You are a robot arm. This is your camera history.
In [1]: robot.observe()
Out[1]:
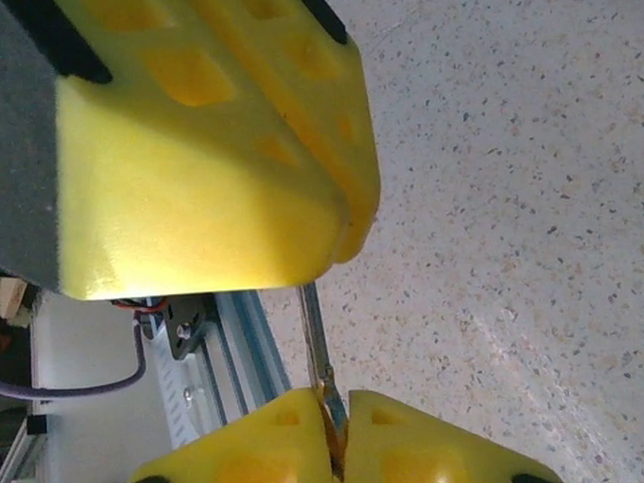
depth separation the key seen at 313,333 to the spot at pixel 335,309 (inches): 8.5
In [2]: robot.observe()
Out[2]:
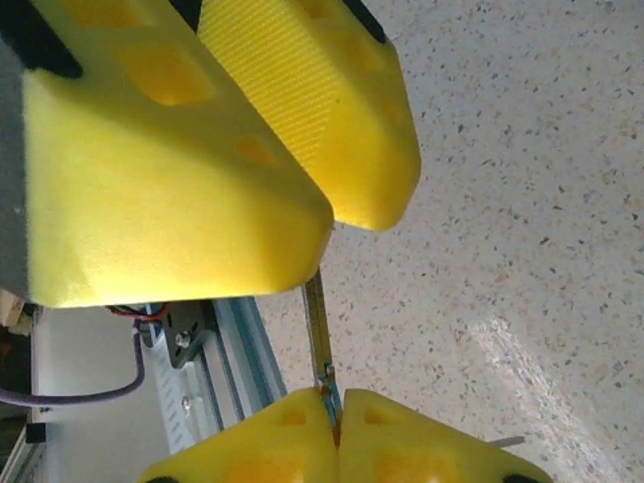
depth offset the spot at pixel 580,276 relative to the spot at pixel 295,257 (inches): 5.1
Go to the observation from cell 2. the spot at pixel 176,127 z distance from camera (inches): 2.4
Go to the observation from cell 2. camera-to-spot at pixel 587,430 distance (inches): 7.5
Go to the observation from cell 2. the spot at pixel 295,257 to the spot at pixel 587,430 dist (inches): 6.8
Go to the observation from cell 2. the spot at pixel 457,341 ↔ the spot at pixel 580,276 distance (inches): 2.5
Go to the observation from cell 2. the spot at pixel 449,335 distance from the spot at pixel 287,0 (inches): 7.4
